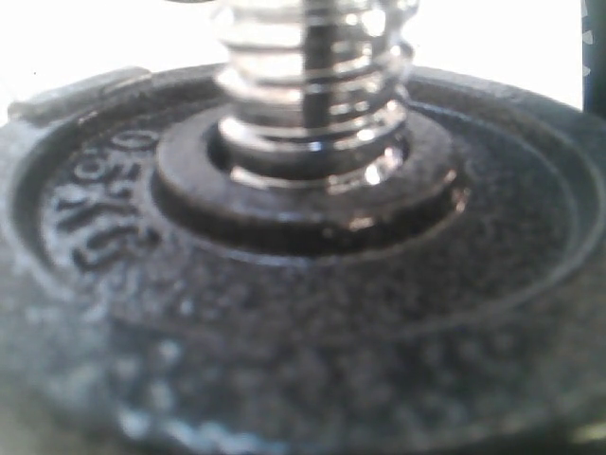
Tell me the distance from the camera to the spot at pixel (x=541, y=57). Round it.
Roughly 30 cm from the viewpoint.
Is the spot at pixel (x=163, y=30) nearer to the camera than the spot at pixel (x=492, y=59), or the other way round?
The spot at pixel (x=163, y=30), by the look of it.
how far the spot at pixel (x=101, y=31) from the spot at pixel (x=535, y=41)
Round it.
Just about 26 cm.
How far off is the spot at pixel (x=566, y=54) from whoever took this picture? Round it.
I'd say 31 cm.
Which sits in front relative to the camera, the spot at pixel (x=101, y=31) or the spot at pixel (x=535, y=41)?
The spot at pixel (x=101, y=31) is closer.
How far into the scene is the spot at pixel (x=428, y=40), counting from the camera? Round it.
Roughly 29 cm.
